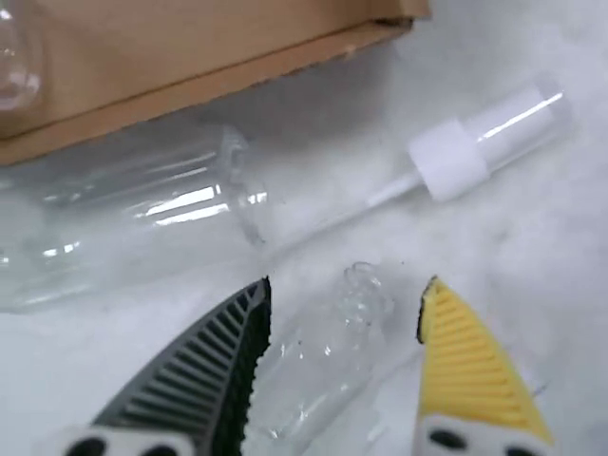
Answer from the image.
Of the two, the surface at (134, 388) and the surface at (582, 104), the farther is the surface at (582, 104).
From the lens, the surface at (408, 59) is about 5.3 inches away.
In camera coordinates, the surface at (547, 320) has a depth of 6.6 inches.
